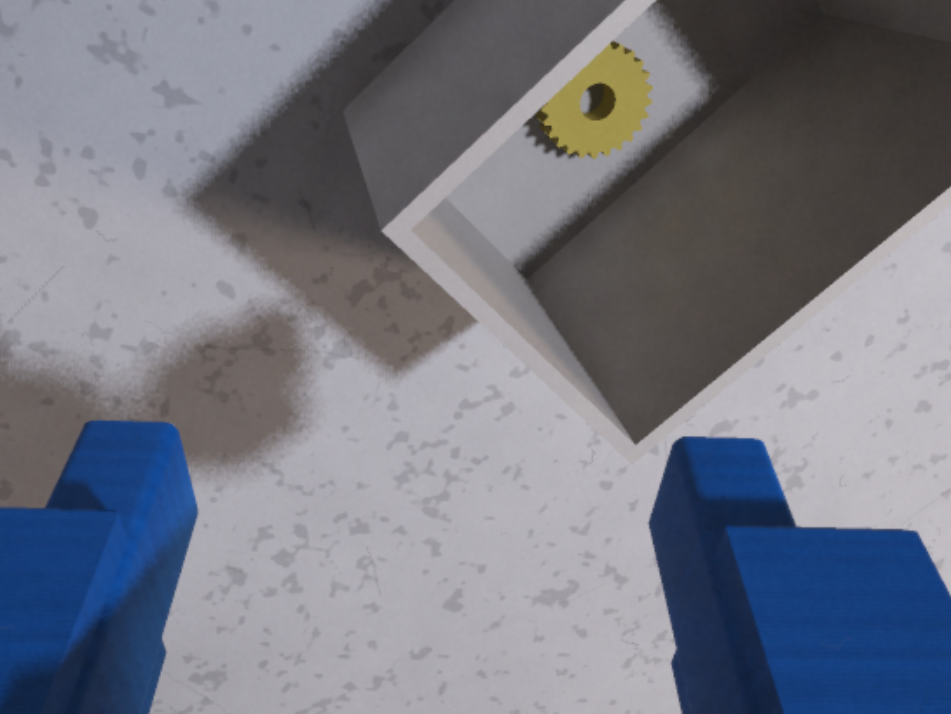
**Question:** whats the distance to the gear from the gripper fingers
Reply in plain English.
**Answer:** That's about 0.132 m.

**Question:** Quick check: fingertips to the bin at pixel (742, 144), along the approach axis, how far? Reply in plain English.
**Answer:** Still 0.115 m.

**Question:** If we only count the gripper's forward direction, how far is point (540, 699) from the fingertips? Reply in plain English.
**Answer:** Something like 0.084 m.

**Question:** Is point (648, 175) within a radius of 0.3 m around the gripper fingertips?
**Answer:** yes

